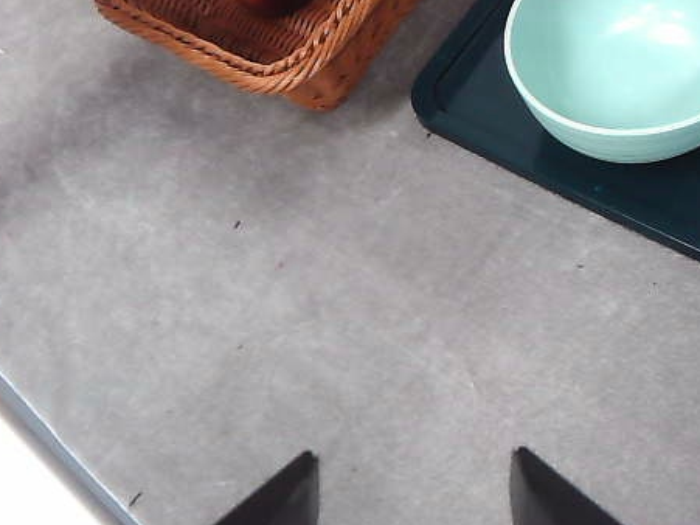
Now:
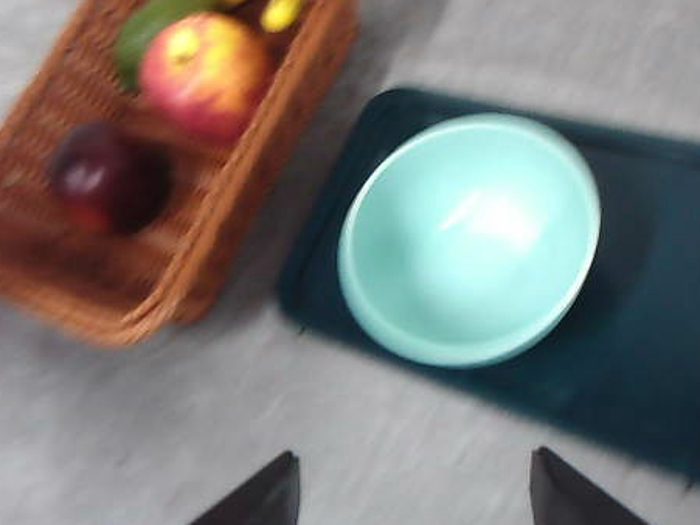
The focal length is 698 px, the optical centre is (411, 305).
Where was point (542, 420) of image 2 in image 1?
[677, 236]
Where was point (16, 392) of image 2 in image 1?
[141, 151]
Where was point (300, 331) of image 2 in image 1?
[429, 133]
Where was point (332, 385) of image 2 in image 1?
[458, 183]
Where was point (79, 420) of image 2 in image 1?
[200, 183]
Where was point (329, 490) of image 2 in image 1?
[439, 276]
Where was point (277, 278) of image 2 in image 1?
[416, 78]
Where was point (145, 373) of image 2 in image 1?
[270, 150]
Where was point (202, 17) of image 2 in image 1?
out of view
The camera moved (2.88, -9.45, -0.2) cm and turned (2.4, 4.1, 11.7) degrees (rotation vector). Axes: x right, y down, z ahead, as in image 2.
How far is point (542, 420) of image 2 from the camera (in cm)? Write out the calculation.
In image 1: (677, 236)
Lens distortion: small
Without the rotation = (677, 236) rotated by (-2.4, -4.1, -11.7) degrees = (605, 221)
Disparity in y = 221 - 420 = -199 px
Pixels from centre = 221 - 305 = -84 px
Depth = (focal length * move down - pixels from centre * move ahead) / disparity = (698 * (-9.45) - (-84) * (-0.2)) / (-199) = (-6596.1 - 16.8) / (-199) = -6612.9 / (-199) = 33.2 cm
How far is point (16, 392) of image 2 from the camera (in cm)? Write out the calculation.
In image 1: (141, 151)
Lens distortion: small
Without the rotation = (141, 151) rotated by (-2.4, -4.1, -11.7) degrees = (61, 241)
Disparity in y = 241 - 392 = -151 px
Pixels from centre = 241 - 305 = -64 px
Depth = (focal length * move down - pixels from centre * move ahead) / disparity = (698 * (-9.45) - (-64) * (-0.2)) / (-151) = (-6596.1 - 12.8) / (-151) = -6608.9 / (-151) = 43.8 cm
